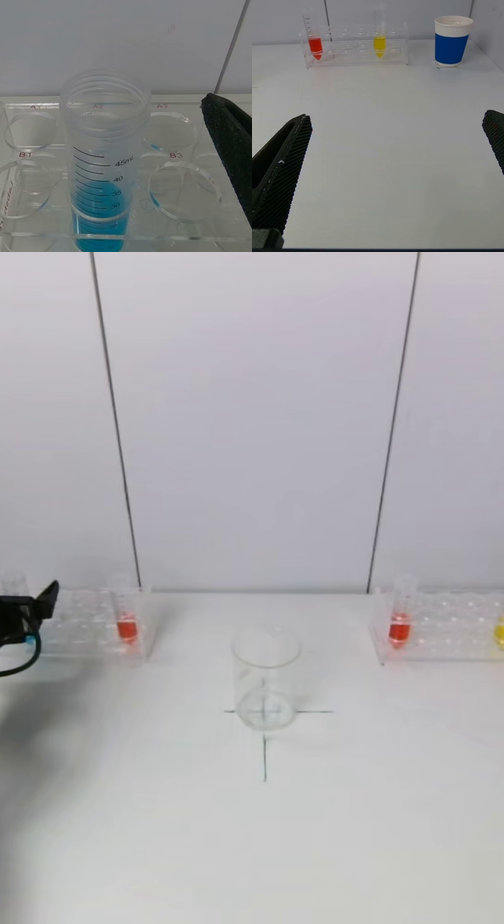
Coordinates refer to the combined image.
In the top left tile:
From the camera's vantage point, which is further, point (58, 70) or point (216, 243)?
point (58, 70)

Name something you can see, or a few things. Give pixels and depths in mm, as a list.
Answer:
- blue-filled tube (103, 166): 98 mm

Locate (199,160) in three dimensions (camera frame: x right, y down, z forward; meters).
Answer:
(0.054, 0.026, 0.233)

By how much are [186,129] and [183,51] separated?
2.72 inches

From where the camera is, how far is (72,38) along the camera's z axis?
0.243 metres

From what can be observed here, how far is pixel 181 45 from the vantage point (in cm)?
26.1

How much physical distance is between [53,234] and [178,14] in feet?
0.628

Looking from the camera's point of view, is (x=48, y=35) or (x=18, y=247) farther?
(x=48, y=35)

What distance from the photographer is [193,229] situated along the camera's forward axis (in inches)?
7.60

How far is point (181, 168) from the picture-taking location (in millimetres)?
222

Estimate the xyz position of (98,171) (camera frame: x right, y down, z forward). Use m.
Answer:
(-0.010, 0.015, 0.100)

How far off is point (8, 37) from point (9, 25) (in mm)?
11

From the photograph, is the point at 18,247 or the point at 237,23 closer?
the point at 18,247

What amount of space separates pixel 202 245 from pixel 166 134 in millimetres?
89

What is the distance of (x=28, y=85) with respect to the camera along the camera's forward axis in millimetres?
275

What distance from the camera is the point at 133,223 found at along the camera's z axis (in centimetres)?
19.4

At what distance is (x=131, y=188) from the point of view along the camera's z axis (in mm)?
118

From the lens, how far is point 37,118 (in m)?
0.245
